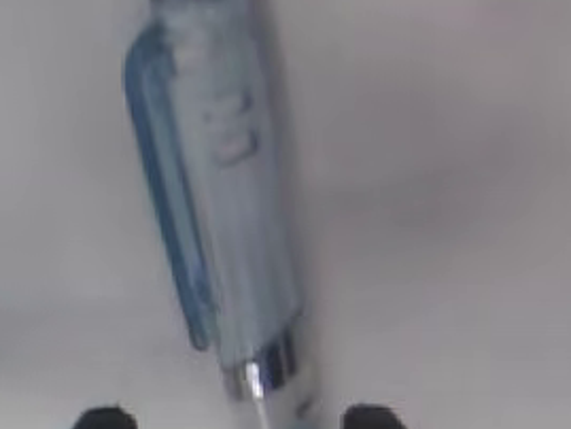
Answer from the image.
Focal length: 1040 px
Question: Roughly how far is pixel (185,192) from the blue pen at (230,268) in the actual scene? (Unit: centimetres)
Answer: Roughly 1.2 centimeters

Question: distance camera the blue pen at (230,268)
(Unit: centimetres)
Answer: Roughly 13.1 centimeters

Question: Distance, pixel (90,105) to pixel (221,202)? (Unit: centimetres)
Answer: Roughly 2.2 centimeters

Question: please estimate depth for pixel (221,202)
(Unit: centimetres)
Answer: Roughly 12.7 centimeters

Question: How far is pixel (117,315) from me, looking through this camera? (Unit: centimetres)
Answer: Roughly 14.7 centimeters

Question: how far between pixel (253,398) and pixel (32,35)
(Unit: centimetres)
Answer: Roughly 5.7 centimeters

